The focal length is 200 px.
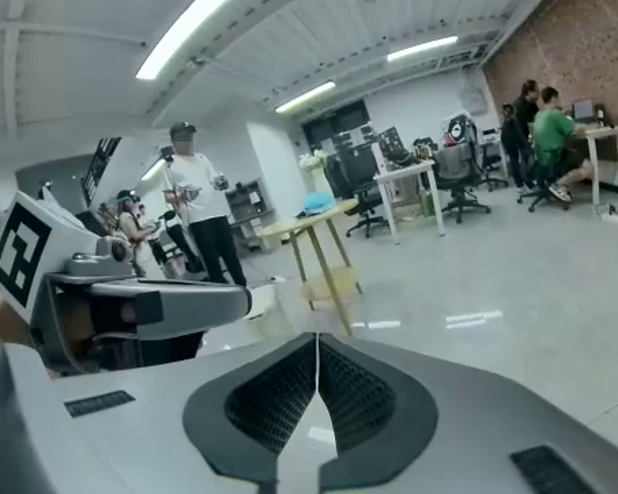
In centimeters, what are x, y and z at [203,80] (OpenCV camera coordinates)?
(-151.1, -226.8, 218.1)

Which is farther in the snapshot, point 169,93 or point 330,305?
point 169,93

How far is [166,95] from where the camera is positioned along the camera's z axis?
2.097 metres

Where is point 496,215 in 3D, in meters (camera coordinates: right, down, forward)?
(2.099, -0.318, 1.778)

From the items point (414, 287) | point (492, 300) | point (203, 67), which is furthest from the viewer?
point (203, 67)

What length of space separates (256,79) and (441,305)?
381.0 cm

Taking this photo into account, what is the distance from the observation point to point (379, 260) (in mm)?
1918

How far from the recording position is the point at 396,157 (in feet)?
6.079

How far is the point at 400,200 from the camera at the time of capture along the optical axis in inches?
109.14

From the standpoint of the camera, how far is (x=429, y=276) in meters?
1.375

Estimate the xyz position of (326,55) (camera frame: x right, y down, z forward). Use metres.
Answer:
(0.234, -3.092, 2.517)

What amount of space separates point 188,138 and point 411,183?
9.149 feet

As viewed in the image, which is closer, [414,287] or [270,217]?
[414,287]

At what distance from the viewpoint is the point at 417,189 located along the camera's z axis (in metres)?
2.715

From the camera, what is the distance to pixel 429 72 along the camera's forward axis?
10.548 ft

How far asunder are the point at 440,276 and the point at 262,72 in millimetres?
3611

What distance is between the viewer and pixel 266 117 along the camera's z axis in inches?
144.82

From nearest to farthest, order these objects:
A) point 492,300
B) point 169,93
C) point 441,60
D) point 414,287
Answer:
point 492,300 < point 414,287 < point 169,93 < point 441,60

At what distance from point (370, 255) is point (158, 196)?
16.755ft

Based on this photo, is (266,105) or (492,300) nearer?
(492,300)

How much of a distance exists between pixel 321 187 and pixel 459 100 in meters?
4.966

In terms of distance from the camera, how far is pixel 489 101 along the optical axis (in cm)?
305.8

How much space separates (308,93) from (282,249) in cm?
277.7
